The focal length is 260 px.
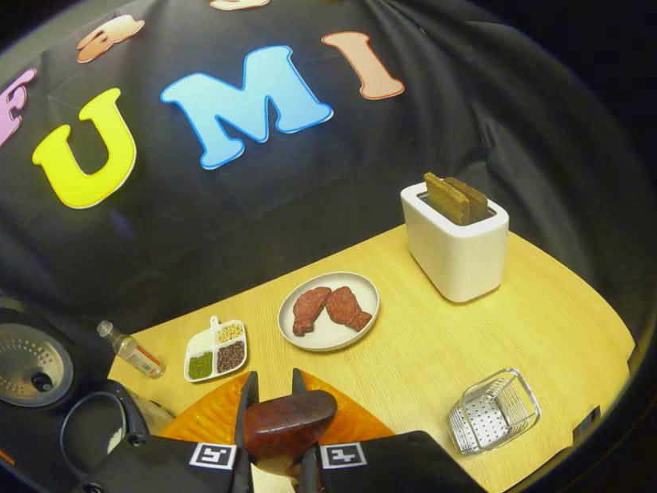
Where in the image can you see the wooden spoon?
(286, 426)

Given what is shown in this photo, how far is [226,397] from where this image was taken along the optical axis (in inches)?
3.54

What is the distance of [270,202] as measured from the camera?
628 millimetres

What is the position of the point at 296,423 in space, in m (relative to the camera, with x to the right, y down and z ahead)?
(-0.007, 0.060, 0.061)

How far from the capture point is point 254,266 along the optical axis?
677 millimetres

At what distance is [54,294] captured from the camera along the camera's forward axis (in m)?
0.482

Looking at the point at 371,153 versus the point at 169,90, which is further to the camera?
the point at 371,153

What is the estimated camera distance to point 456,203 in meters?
0.345

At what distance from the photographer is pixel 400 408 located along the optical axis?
0.273 m

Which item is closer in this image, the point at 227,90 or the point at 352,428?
the point at 352,428

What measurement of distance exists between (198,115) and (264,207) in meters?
0.318

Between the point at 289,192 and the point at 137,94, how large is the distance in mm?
510

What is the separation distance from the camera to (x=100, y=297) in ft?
1.804

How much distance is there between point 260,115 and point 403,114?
0.411 metres

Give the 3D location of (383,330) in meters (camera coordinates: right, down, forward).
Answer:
(0.098, 0.157, 0.409)

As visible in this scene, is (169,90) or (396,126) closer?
(169,90)

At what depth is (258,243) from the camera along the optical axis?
2.155 ft

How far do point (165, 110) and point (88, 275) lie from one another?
0.580 metres
